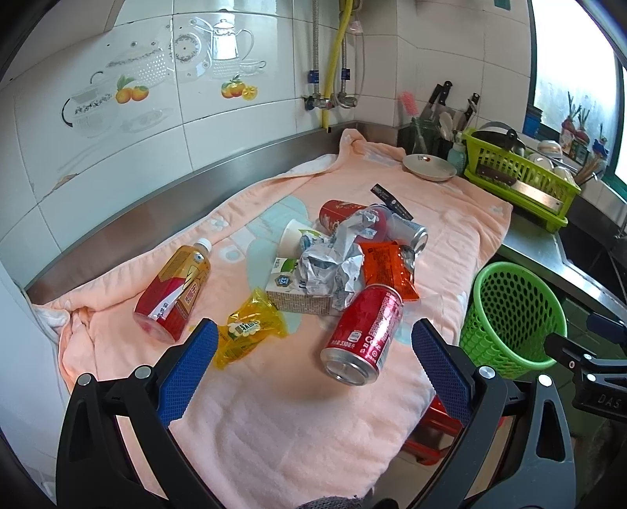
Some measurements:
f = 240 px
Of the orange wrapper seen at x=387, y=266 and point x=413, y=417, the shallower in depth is point x=413, y=417.
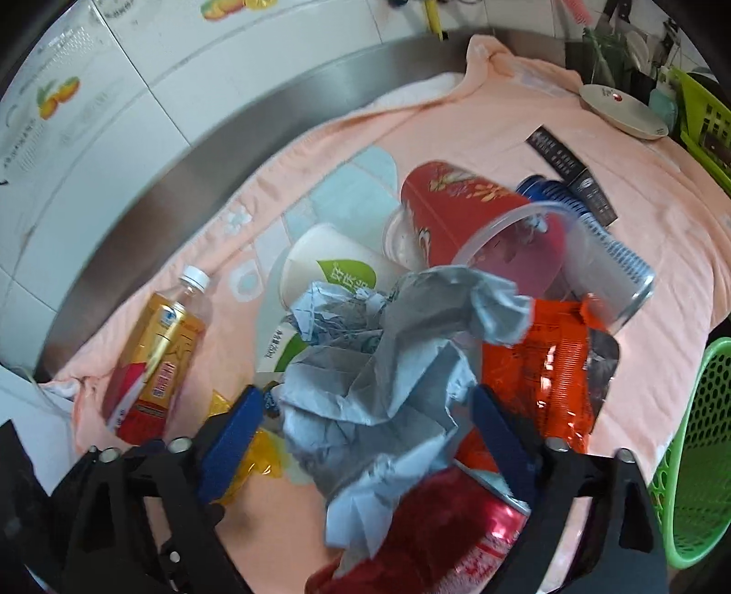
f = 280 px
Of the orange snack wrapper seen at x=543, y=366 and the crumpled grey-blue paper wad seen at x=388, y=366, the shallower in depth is the crumpled grey-blue paper wad.
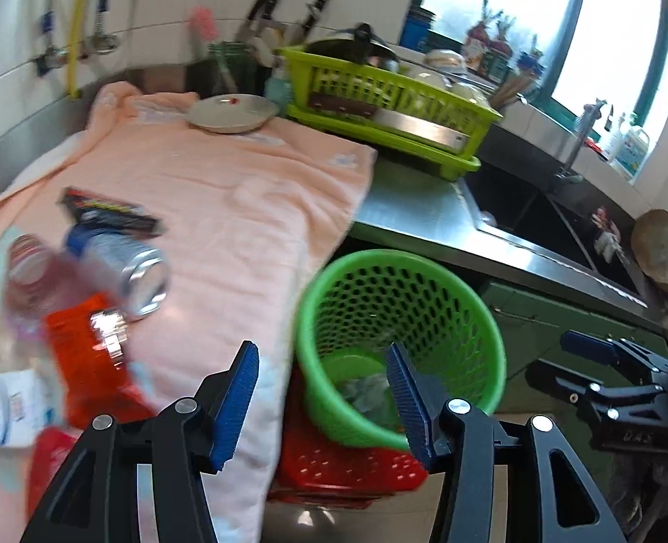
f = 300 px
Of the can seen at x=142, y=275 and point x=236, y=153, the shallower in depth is the can seen at x=142, y=275.
